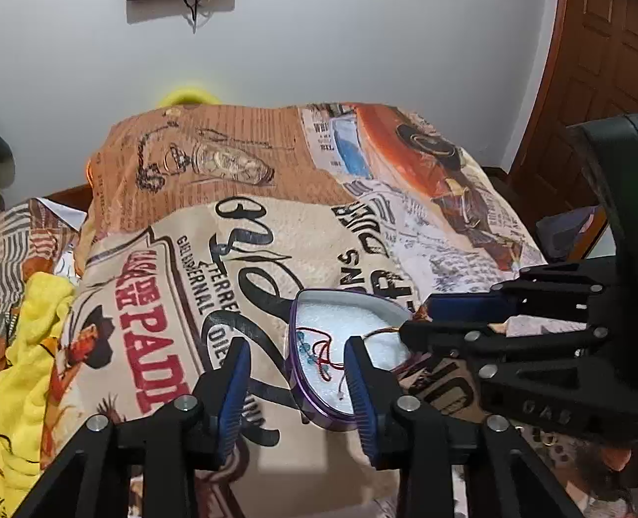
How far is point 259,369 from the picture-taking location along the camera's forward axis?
0.657ft

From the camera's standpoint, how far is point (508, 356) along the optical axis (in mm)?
102

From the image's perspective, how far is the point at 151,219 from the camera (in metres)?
0.338

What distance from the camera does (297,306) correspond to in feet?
0.724

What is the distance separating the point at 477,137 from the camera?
1.669 m

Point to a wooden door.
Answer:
(604, 50)

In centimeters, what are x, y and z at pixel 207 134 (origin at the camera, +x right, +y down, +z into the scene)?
(-19.6, -22.6, 48.9)

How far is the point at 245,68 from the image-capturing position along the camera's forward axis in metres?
1.027

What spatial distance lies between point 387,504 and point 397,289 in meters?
0.183

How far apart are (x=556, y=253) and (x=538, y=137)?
832 millimetres

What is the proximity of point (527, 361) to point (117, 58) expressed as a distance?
4.439 feet

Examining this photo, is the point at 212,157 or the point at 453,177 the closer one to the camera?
the point at 212,157

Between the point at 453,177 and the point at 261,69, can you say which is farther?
the point at 261,69

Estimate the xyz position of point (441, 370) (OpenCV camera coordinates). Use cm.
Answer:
(9.2, 8.2, 20.3)

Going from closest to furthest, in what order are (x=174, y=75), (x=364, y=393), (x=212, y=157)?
(x=364, y=393)
(x=212, y=157)
(x=174, y=75)

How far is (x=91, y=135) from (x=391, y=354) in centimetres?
137.4

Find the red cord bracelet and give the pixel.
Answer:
(317, 353)

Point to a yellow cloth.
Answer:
(31, 341)

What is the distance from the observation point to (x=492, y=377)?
0.094m

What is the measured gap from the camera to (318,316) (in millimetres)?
220
